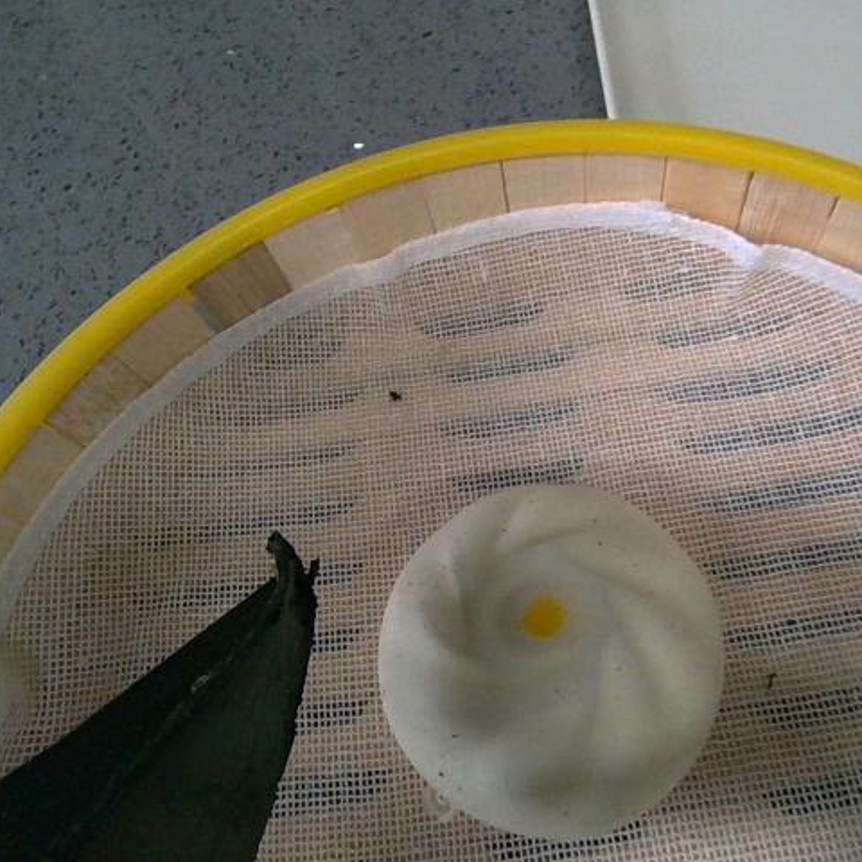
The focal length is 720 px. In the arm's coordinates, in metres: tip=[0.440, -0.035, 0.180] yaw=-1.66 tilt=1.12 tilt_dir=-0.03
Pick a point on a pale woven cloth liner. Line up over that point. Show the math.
Pale woven cloth liner: at (816, 435)
Where the gripper would land: (602, 613)
Error right in the image ≈ 0.046 m
Error up in the image ≈ 0.046 m
Image right, in the arm's axes = (cos(yaw), sin(yaw)) = (cos(-1.66), sin(-1.66)) = (-0.089, -0.996)
Image up, in the arm's axes = (-sin(yaw), cos(yaw)) = (0.996, -0.089)
Move = error right × image right + error up × image up = 0.046 × (-0.089, -0.996) + 0.046 × (0.996, -0.089) = (0.042, -0.050) m
New position = tip + move = (0.440, -0.035) + (0.042, -0.050) = (0.482, -0.085) m
Length of the move = √(0.042² + (-0.050)²) = 0.065 m
Lined up already (within 0.02 m)? 0.065 ≥ 0.02, so no
